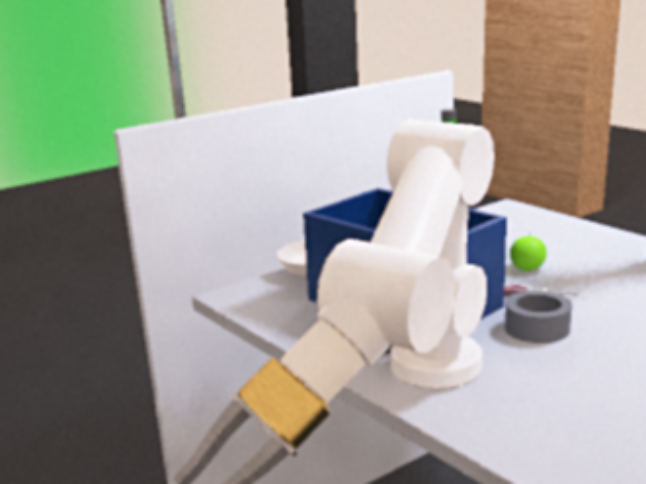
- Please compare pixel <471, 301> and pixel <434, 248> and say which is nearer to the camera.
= pixel <434, 248>
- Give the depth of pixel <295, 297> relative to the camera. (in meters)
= 1.63
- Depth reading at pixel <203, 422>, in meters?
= 2.00
